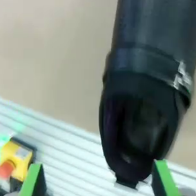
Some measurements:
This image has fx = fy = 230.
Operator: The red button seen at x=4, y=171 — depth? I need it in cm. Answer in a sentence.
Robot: The z-distance from the camera to the red button seen at x=4, y=171 is 49.5cm.
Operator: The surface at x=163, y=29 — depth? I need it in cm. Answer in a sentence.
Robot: The z-distance from the camera to the surface at x=163, y=29 is 18.1cm.
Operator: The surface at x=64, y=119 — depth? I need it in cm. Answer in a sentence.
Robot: The z-distance from the camera to the surface at x=64, y=119 is 32.8cm.
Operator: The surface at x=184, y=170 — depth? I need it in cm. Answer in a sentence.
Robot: The z-distance from the camera to the surface at x=184, y=170 is 44.6cm.
